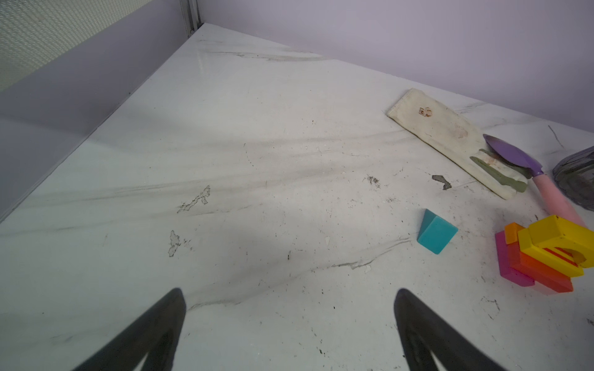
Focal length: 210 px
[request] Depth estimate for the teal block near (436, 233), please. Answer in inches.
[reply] About 10.6 inches.
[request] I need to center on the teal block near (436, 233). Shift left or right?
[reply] That's right.
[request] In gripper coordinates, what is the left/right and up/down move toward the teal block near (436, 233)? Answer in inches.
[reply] It's 7.5 inches right and 3.5 inches down in the gripper's frame.
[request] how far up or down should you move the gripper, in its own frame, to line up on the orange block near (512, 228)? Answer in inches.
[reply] It's 3.5 inches down.
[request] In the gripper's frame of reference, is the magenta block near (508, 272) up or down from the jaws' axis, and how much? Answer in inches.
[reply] Move the gripper 4.9 inches down.
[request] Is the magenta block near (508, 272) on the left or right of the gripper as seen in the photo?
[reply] The magenta block near (508, 272)? right.
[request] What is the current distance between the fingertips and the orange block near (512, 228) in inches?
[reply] My estimate: 13.9 inches.
